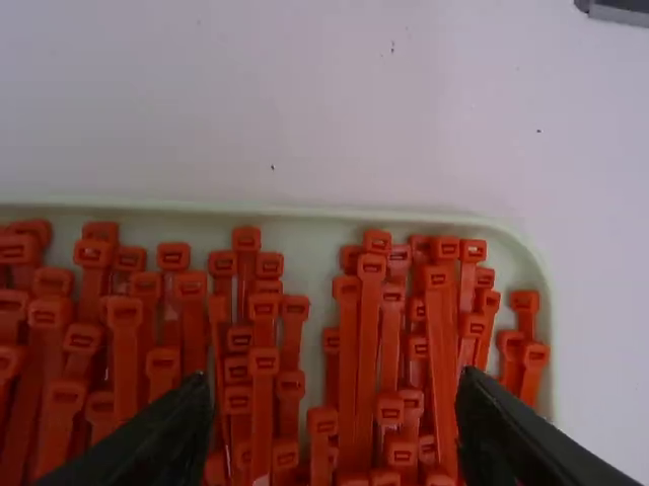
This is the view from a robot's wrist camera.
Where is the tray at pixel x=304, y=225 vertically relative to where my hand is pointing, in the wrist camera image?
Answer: Around 18mm up, I think.
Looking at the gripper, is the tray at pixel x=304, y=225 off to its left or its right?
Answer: From what I can see, left.
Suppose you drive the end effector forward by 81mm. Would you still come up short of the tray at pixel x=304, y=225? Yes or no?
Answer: no
